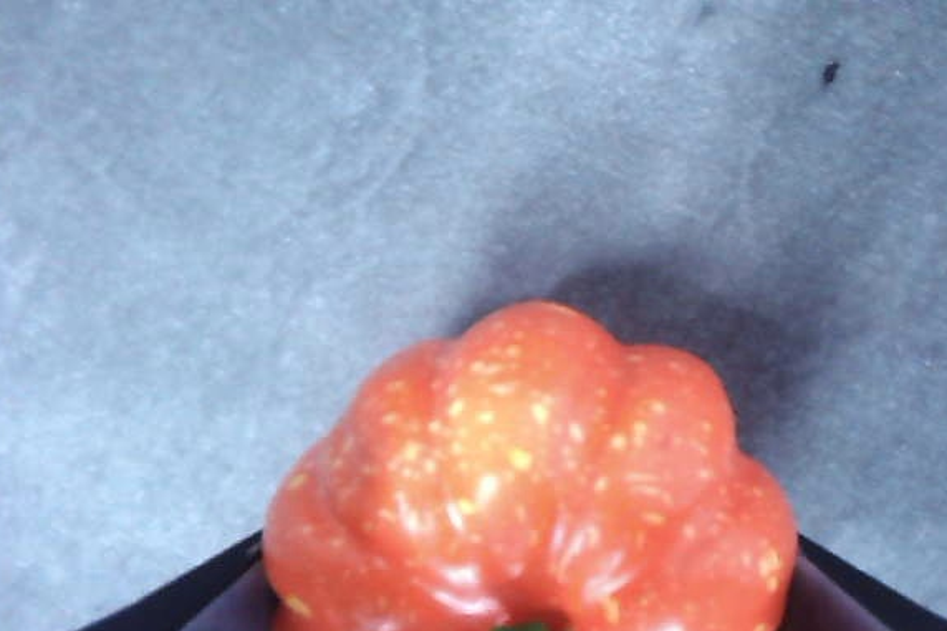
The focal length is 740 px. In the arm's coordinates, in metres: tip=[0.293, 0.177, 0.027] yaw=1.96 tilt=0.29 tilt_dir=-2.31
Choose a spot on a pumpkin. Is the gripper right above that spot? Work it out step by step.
Pumpkin: at (532, 481)
Where the gripper would land: (527, 539)
Offset right in the image ≈ 0.006 m
Offset up in the image ≈ 0.019 m
Image right, in the arm's axes = (cos(yaw), sin(yaw)) = (cos(1.96), sin(1.96)) = (-0.379, 0.925)
Image up, in the arm's axes = (-sin(yaw), cos(yaw)) = (-0.925, -0.379)
Move = offset right × image right + offset up × image up = 0.006 × (-0.379, 0.925) + 0.019 × (-0.925, -0.379) = (-0.020, -0.002) m
New position = tip + move = (0.293, 0.177) + (-0.020, -0.002) = (0.273, 0.175) m
Distance to move = √((-0.020)² + (-0.002)²) = 0.02010 m
Lined up (within 0.02 m)? 0.02010 ≥ 0.02, so no
